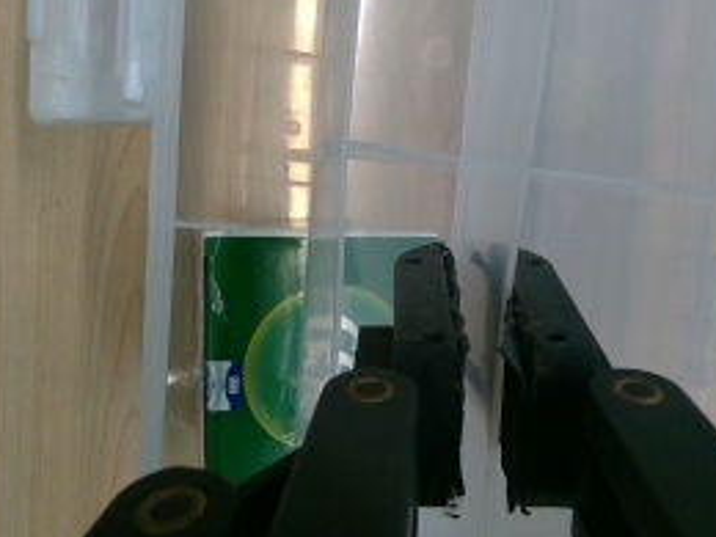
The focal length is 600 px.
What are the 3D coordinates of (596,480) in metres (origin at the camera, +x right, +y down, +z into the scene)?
(0.029, 0.026, 0.070)

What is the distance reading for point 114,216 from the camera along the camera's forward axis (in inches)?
9.49

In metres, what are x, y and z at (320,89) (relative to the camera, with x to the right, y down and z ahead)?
(-0.015, -0.078, 0.260)

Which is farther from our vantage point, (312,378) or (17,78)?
(17,78)

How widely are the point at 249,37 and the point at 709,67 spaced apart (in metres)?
0.18

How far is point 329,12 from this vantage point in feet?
0.84

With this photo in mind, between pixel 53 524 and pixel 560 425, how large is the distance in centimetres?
23.7

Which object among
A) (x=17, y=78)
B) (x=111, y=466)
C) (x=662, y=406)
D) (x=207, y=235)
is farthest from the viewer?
(x=111, y=466)

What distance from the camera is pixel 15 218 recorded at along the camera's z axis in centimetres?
23.0

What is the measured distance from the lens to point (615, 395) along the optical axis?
0.07 metres

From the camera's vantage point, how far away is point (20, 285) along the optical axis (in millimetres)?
234

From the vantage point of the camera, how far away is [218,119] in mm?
249

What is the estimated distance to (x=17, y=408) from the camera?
0.782 feet

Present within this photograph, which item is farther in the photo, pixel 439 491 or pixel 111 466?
pixel 111 466

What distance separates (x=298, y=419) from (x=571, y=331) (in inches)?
4.91

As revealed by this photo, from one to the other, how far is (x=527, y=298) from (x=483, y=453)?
0.03 m

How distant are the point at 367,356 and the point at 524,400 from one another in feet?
0.08

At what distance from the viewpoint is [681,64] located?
0.702ft

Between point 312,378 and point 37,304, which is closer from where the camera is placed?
point 312,378

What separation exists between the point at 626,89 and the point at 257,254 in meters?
0.14

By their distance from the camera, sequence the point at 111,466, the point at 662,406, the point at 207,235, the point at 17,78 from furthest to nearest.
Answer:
the point at 111,466
the point at 17,78
the point at 207,235
the point at 662,406

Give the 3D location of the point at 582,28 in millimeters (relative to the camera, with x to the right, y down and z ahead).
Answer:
(77, -83, 197)

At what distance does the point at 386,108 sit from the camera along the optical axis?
25.4 centimetres
